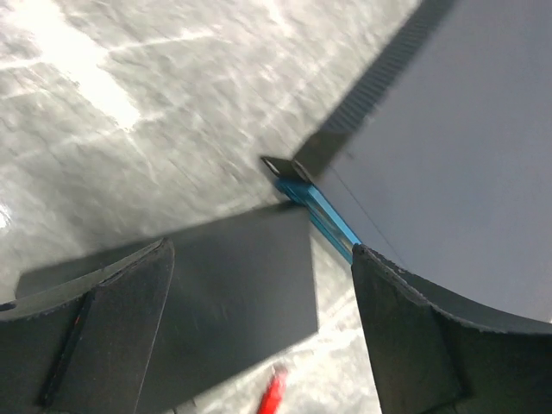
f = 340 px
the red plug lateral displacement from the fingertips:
right by 5 mm
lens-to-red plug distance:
265 mm
